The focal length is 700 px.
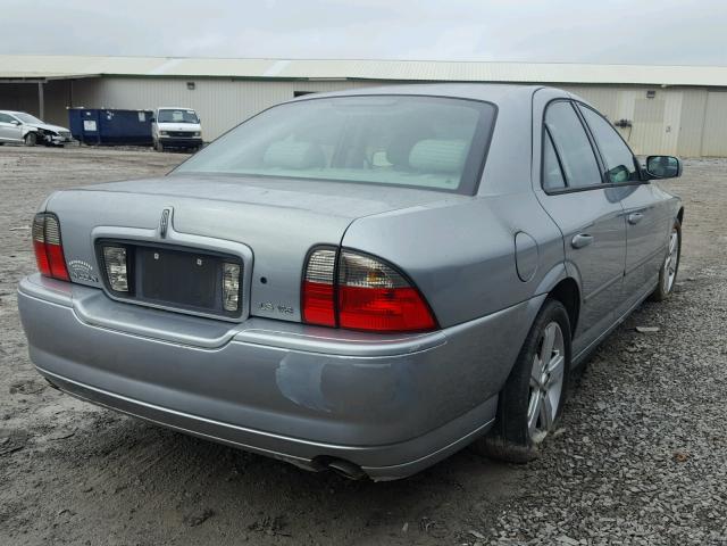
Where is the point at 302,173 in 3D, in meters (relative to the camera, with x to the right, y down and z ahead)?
(-0.26, -0.42, 2.97)

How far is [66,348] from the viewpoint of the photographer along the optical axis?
8.32ft

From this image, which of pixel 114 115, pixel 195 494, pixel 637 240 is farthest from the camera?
pixel 114 115

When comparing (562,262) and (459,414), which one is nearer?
(459,414)

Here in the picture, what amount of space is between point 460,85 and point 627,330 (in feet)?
7.92

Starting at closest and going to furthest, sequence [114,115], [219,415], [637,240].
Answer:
[219,415] < [637,240] < [114,115]

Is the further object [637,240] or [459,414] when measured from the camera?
[637,240]

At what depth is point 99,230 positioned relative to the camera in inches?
97.7

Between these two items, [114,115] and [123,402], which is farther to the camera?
[114,115]

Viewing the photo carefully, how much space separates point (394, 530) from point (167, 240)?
4.17ft

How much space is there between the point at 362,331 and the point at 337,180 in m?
0.92

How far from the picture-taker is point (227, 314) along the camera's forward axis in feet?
7.39

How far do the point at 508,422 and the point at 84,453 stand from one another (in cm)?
177

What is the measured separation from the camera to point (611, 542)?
2408mm

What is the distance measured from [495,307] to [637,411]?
5.00 ft

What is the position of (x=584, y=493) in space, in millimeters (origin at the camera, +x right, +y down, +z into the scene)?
(856, 851, 2725)

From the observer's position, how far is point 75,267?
260 centimetres

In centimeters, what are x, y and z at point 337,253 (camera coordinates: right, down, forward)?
(-8, -6, 208)

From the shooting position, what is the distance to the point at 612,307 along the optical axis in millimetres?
3822

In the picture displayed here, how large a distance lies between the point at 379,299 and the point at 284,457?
23.7 inches

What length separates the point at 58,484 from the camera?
2721 millimetres

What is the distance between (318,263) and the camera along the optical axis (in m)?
2.10

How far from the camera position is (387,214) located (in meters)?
2.20
